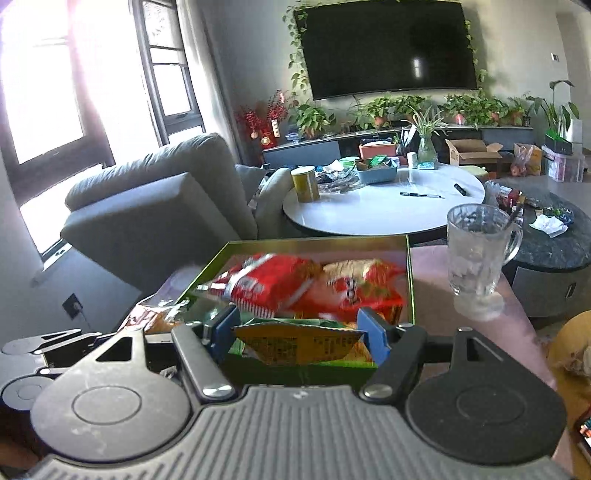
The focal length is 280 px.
width (the yellow can) = 8.0 cm
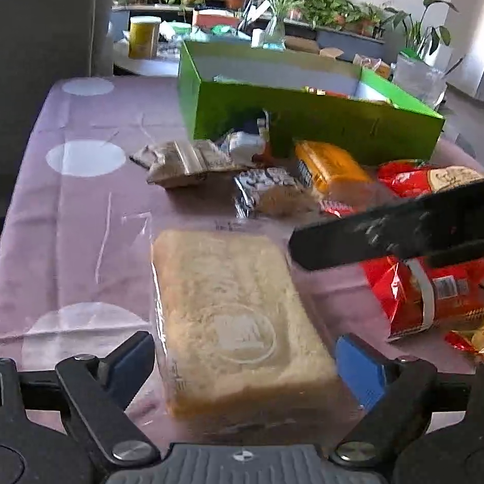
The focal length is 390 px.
width (the bagged bread loaf at [244, 349]) = 6.5 cm
